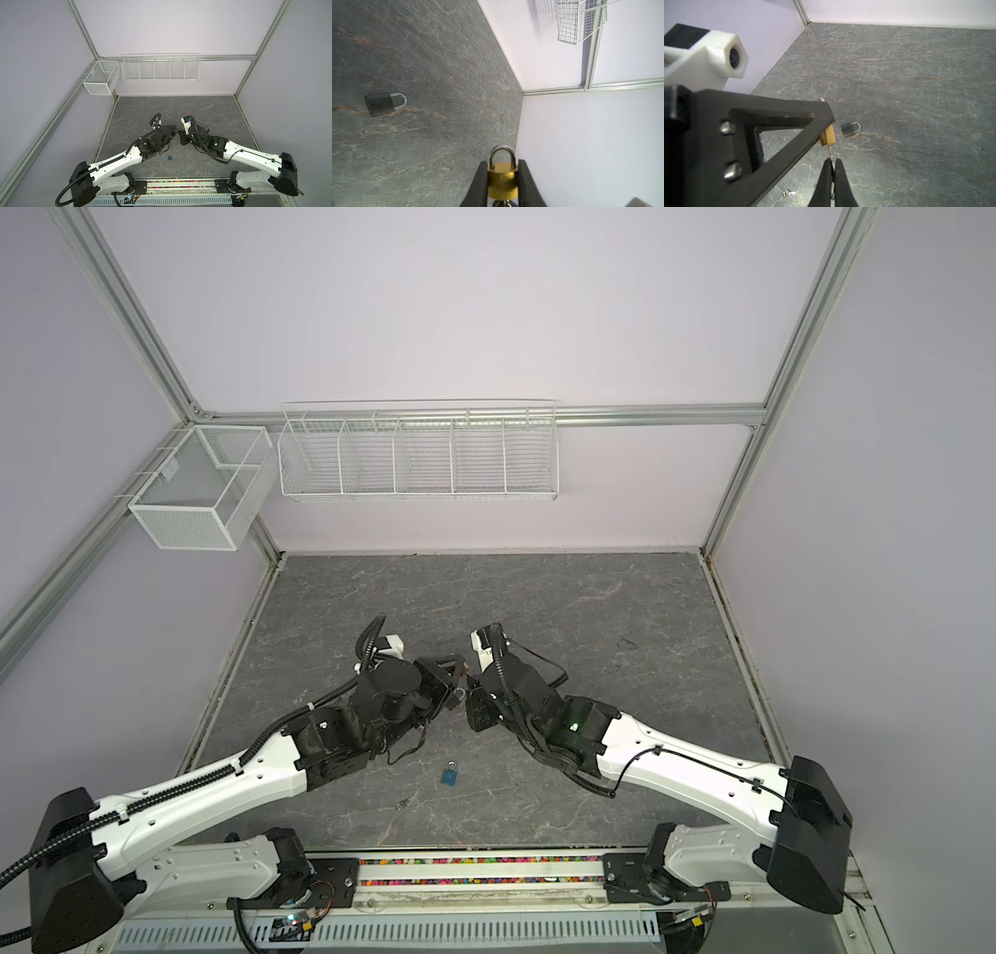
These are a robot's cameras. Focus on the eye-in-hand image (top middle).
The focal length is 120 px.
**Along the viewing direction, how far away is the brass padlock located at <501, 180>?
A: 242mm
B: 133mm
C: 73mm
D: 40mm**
C

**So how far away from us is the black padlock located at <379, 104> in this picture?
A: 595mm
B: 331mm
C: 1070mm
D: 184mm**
D

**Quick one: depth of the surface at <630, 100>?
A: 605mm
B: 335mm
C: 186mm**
A

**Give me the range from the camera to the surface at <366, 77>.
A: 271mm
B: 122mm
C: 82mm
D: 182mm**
D

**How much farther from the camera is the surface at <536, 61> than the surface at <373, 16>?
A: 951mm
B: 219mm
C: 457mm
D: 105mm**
C

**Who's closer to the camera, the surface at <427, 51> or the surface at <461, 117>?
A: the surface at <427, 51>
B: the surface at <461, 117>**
A

